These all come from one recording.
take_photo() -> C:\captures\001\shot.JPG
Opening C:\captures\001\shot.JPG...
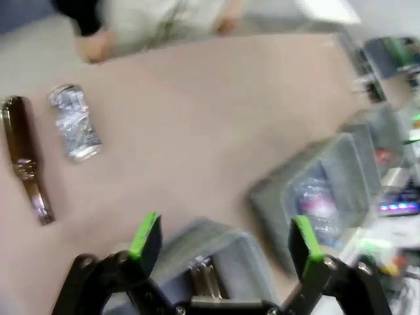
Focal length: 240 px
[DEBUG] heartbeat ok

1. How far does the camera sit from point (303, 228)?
11.7 cm
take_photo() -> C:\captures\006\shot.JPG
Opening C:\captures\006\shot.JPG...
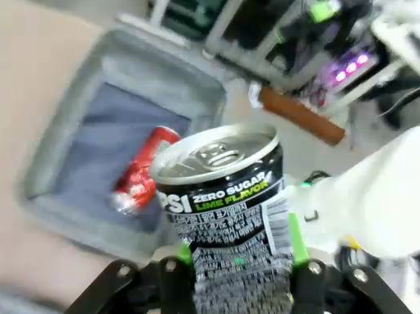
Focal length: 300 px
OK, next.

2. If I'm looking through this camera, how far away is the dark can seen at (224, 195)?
10.0 cm
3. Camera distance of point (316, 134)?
150.0 cm
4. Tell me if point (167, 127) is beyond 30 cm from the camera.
Yes
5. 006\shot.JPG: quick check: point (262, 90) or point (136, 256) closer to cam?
Point (136, 256)
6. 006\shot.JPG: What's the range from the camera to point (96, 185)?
40.9 cm
